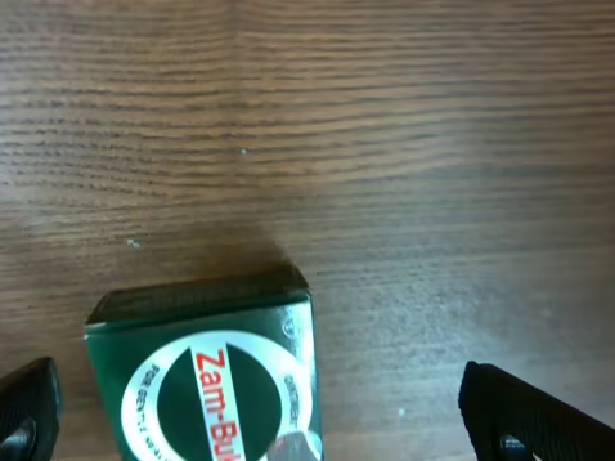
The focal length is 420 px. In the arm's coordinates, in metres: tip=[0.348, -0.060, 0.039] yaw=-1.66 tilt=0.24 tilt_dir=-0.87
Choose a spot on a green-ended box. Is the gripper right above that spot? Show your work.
Green-ended box: at (202, 347)
Going straight down, the gripper lands at: (257, 332)
Offset right in the picture ≈ -0.016 m
Offset up in the picture ≈ -0.003 m
Picture right, in the arm's axes = (cos(yaw), sin(yaw)) = (cos(-1.66), sin(-1.66)) = (-0.089, -0.996)
Picture up, in the arm's axes = (-sin(yaw), cos(yaw)) = (0.996, -0.089)
Move = offset right · picture right + offset up · picture up = -0.016 · (-0.089, -0.996) + (-0.003) · (0.996, -0.089) = (-0.002, 0.016) m
Target = tip + move = (0.348, -0.060) + (-0.002, 0.016) = (0.346, -0.044) m
Distance to move = √((-0.002)² + 0.016²) = 0.016 m
Lined up (within 0.02 m)? 0.016 < 0.02, so yes
